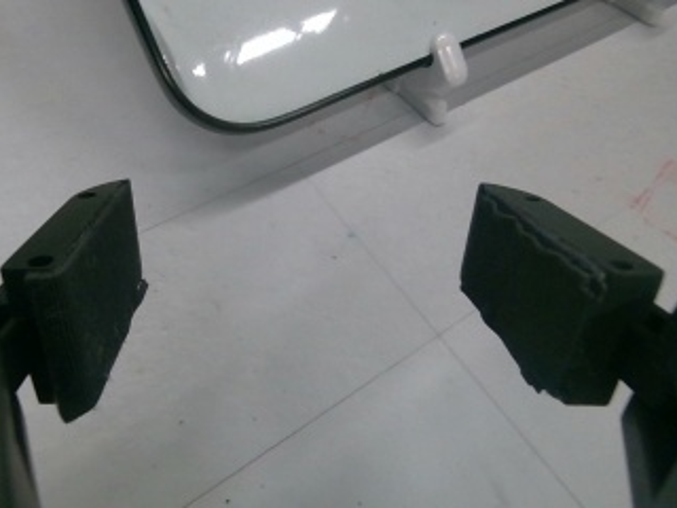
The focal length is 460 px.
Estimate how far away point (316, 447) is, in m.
0.140
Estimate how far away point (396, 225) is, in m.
0.186
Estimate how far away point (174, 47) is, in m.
0.154
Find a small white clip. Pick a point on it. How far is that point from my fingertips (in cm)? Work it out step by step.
Where the fingertips would meet: at (295, 234), depth: about 10.8 cm
Small white clip: at (426, 85), depth: about 20.5 cm
Ahead = object depth - fingertip depth = 20.5 - 10.8 = 9.7 cm
Right of the fingertips: about 6.3 cm
Down from the fingertips: about -7.1 cm
Straight-line distance = sqrt(ahead^2 + right^2 + down^2) = sqrt(9.7^2 + 6.3^2 + (-7.1)^2) = 13.6 cm
